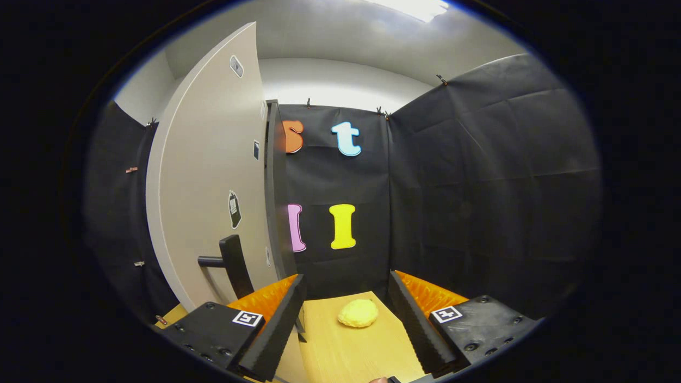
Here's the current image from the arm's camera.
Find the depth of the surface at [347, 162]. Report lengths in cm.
About 109.1 centimetres.
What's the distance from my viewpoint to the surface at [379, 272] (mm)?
The camera is 1062 millimetres from the surface at [379, 272].
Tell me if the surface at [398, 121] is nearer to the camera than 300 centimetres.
Yes.
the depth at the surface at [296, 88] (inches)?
42.3 inches, roughly.
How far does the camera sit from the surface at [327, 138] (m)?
It's roughly 1.070 metres from the lens.
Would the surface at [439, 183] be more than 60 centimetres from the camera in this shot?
Yes.
